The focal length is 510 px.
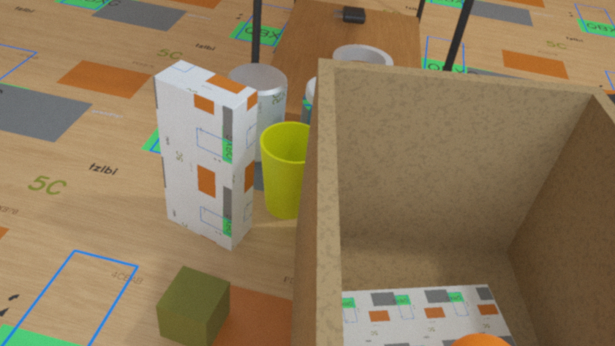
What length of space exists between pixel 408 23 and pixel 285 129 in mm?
550

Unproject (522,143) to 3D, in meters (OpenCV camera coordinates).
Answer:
(0.208, -0.029, 0.497)

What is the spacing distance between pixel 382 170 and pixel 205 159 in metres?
0.18

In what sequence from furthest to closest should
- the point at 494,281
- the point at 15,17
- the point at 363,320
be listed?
the point at 15,17
the point at 494,281
the point at 363,320

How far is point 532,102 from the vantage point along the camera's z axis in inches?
18.37

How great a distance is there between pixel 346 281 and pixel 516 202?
200mm

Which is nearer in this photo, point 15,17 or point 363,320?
point 363,320

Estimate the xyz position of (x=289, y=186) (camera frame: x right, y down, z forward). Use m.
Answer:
(-0.020, 0.014, 0.563)

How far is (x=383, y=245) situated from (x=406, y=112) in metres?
0.18

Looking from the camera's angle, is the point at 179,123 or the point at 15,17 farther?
the point at 15,17

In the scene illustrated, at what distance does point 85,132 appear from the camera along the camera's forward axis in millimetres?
690

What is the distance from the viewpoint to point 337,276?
27.7 cm

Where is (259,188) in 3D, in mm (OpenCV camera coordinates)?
(-60, 19, 642)

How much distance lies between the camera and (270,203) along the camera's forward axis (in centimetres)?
60.0

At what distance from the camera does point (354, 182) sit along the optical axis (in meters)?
0.54

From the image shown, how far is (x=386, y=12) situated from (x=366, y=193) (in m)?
0.63

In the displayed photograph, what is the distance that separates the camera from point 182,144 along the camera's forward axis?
50.0 centimetres

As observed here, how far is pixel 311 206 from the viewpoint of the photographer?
14.66 inches

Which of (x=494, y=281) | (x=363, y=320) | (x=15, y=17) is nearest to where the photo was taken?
(x=363, y=320)

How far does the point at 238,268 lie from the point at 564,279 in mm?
320

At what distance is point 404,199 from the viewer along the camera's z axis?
54.9 cm

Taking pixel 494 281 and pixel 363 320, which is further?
pixel 494 281

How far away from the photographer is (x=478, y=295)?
0.51 m
